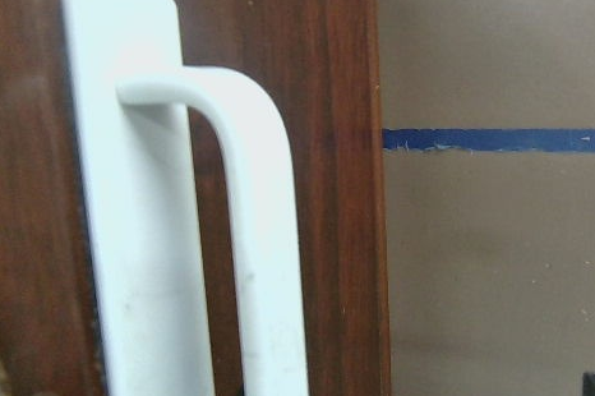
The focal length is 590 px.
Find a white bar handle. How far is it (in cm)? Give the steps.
Pixel: (133, 88)
Edges: (91, 236), (294, 213)
Size in the image = √((294 - 91)² + (236 - 213)²) = 204 px
Actual size ≈ 4.0 cm
Depth = focal length · actual size / size in the image = 590 · 4.0 / 204 = 11.6 cm
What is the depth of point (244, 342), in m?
0.110
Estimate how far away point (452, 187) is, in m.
0.262
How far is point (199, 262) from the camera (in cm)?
13.1
